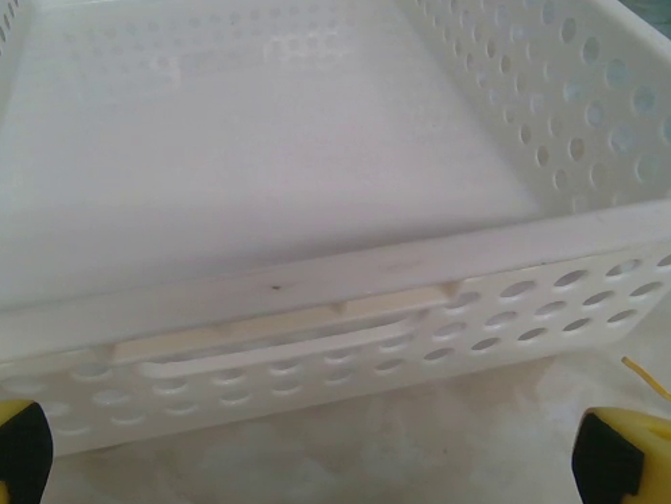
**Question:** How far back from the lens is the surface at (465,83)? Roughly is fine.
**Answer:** 268 millimetres

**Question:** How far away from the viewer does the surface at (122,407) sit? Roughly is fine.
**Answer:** 131 millimetres

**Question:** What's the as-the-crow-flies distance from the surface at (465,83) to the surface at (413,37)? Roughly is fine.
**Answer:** 59 millimetres

